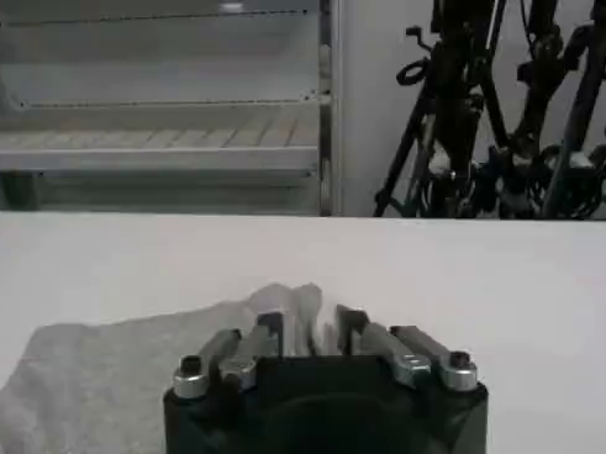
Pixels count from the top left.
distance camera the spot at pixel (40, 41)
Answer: 105.0 centimeters
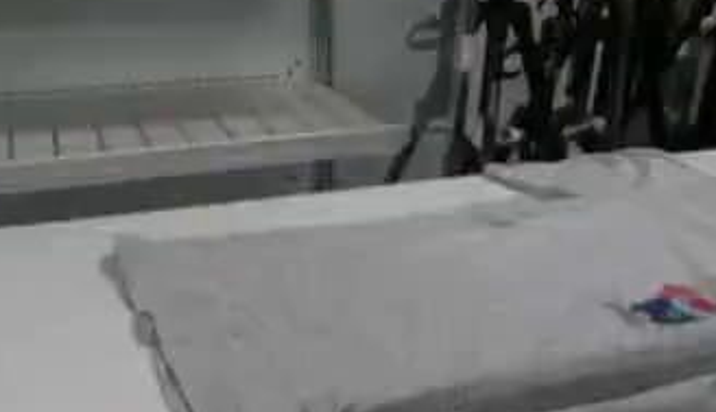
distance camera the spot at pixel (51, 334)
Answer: 37.8 centimeters
